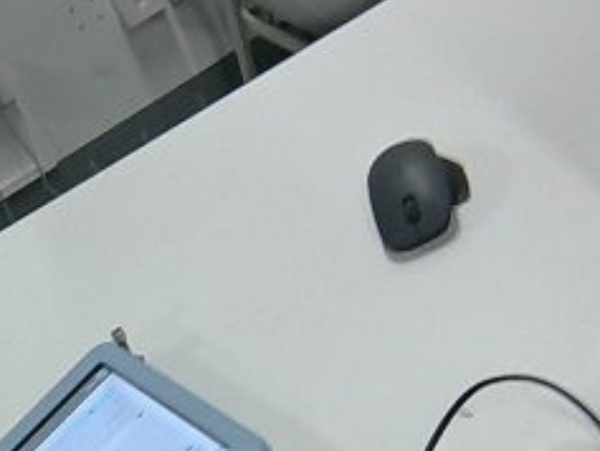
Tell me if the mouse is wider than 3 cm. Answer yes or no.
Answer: Yes.
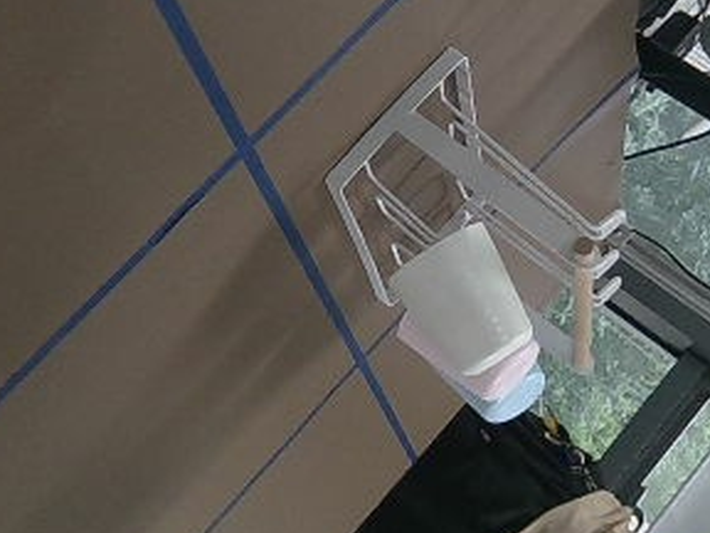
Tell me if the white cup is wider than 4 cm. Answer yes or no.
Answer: Yes.
